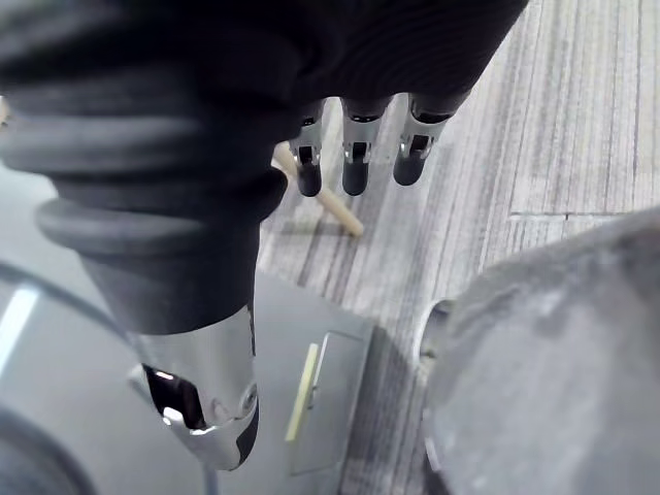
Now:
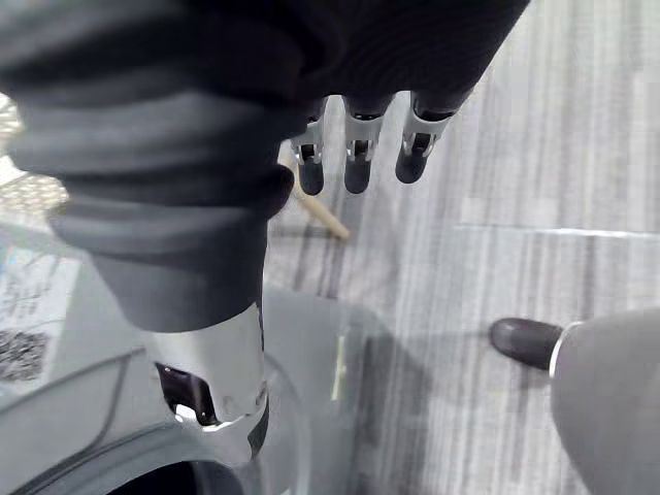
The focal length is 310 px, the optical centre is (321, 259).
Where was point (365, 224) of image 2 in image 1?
[385, 217]
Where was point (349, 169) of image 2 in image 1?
on the gripper
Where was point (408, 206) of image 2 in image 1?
[442, 194]
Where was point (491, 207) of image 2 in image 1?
[561, 188]
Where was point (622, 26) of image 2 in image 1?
out of view
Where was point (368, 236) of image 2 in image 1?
[387, 232]
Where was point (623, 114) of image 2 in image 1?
out of view
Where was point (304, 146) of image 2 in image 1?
on the gripper
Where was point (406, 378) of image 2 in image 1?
[421, 430]
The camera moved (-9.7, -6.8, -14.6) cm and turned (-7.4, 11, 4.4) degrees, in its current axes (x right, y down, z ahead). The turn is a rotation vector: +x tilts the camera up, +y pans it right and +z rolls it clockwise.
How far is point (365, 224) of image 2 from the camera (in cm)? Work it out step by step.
Same point in image 1: (385, 217)
Lens distortion: small
Corrected for the turn = (385, 217) rotated by (7.4, -11, -4.4) degrees = (321, 174)
Parallax in y = 174 − 224 = -50 px
Pixels from centre = 174 − 259 = -85 px
Depth = (focal length × move down − pixels from centre × move ahead) / parallax = (310 × (-6.8) − (-85) × (-14.6)) / (-50) = (-2108 − 1241) / (-50) = -3349 / (-50) = 67.0 cm
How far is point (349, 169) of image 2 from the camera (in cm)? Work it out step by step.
Same point in image 1: it moves with the camera, so can't triangulate
Estimated depth ≈ 16.4 cm
